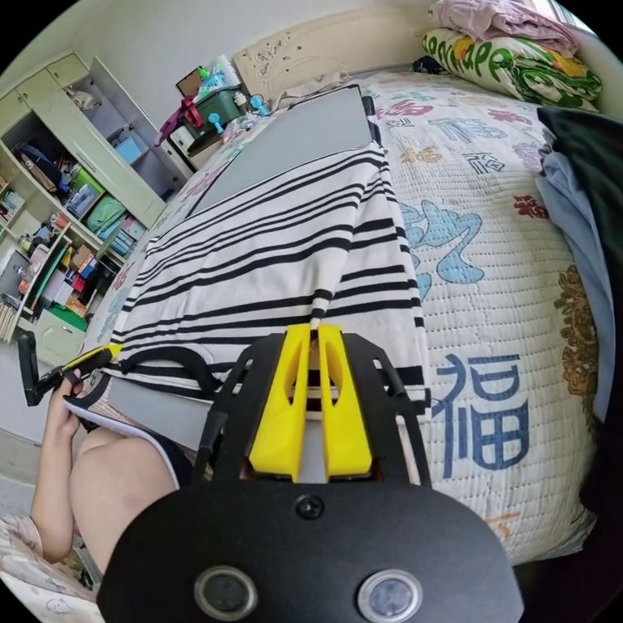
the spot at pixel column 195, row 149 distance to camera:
1984 millimeters.
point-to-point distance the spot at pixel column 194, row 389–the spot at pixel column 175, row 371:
60 millimeters.
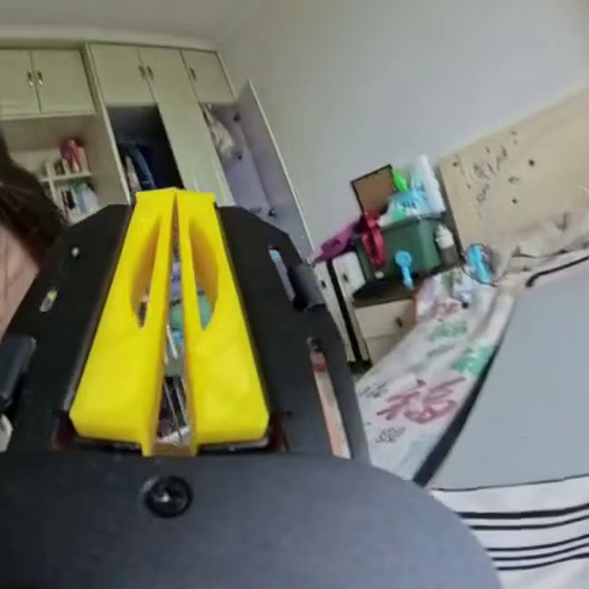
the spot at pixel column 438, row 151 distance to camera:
2998 millimeters.
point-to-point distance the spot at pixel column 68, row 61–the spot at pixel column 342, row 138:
2798 millimeters.
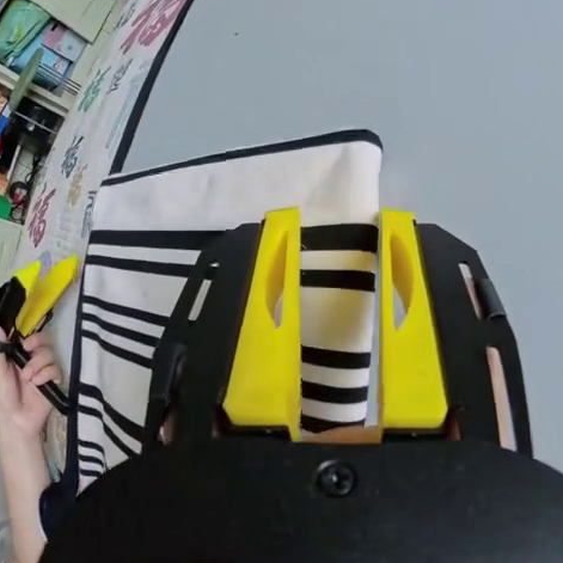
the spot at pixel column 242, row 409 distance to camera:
69 millimeters.
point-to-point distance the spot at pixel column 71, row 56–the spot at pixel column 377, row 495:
3459 millimeters.
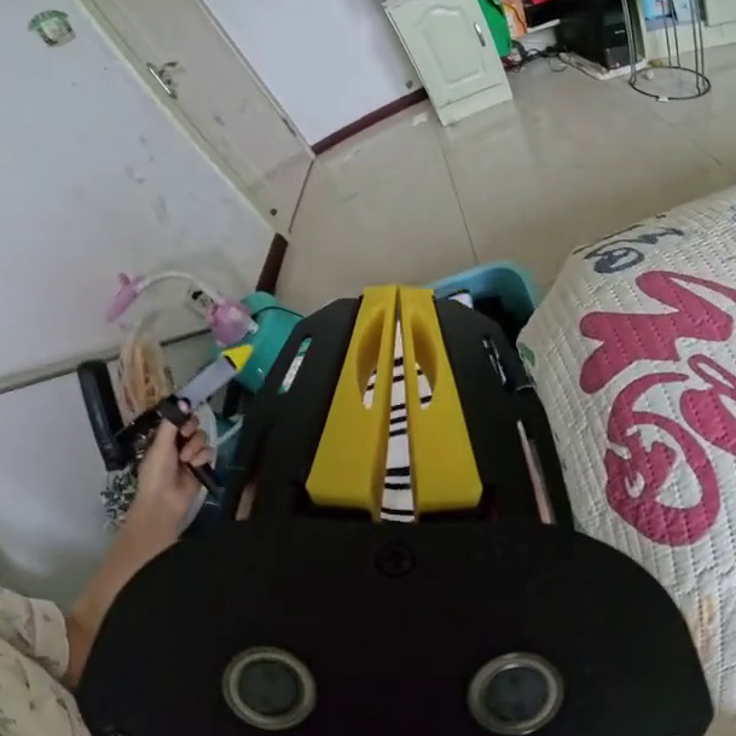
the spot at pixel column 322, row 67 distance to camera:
2035 millimeters.
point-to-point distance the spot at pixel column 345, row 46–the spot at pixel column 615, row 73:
2030 millimeters.
